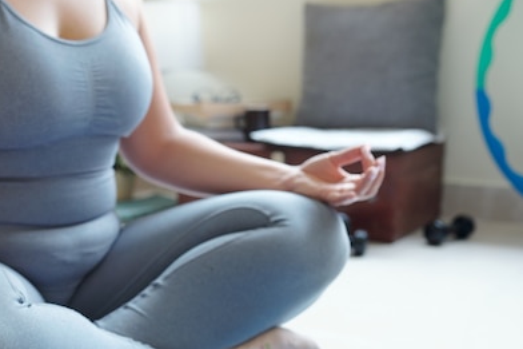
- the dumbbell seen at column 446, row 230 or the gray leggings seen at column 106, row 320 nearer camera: gray leggings
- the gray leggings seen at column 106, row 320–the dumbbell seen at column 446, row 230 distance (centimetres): 160
